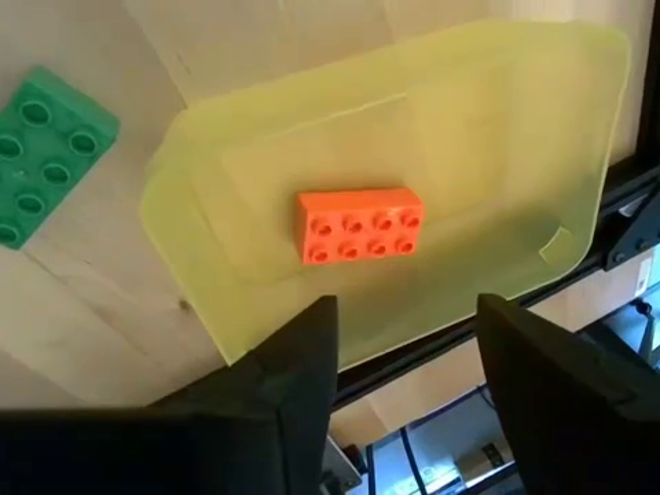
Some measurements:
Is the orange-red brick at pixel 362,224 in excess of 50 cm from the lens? No
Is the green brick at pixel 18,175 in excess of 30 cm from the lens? No
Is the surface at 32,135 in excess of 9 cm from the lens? Yes
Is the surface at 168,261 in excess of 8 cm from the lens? Yes
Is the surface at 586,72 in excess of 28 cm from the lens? No
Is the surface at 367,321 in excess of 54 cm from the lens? No
